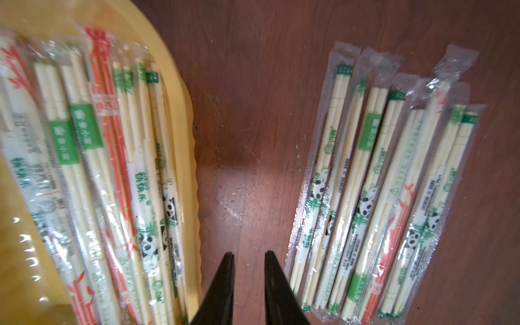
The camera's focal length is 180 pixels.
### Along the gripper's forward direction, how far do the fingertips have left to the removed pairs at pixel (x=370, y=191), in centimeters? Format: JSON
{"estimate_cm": 6.6}

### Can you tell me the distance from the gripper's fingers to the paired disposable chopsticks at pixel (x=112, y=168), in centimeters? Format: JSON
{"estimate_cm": 10.7}

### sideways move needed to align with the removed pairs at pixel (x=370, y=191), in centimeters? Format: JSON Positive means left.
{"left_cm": -9.9}

